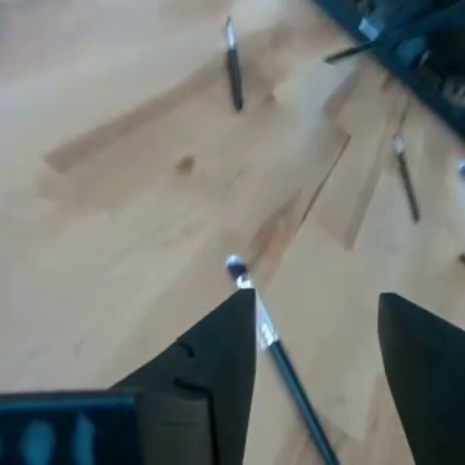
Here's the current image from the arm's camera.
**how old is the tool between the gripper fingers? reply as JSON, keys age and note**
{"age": null, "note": "can't tell age from the photo"}

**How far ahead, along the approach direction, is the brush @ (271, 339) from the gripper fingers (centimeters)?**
7.2 cm

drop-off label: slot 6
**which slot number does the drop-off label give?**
The drop-off label gives slot 6.

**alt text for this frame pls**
Several slim dark-handled tools lie scattered on a pale wood surface in front of black gripper fingers.

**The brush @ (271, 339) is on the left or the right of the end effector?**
left

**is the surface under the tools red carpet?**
No, it's light wood.

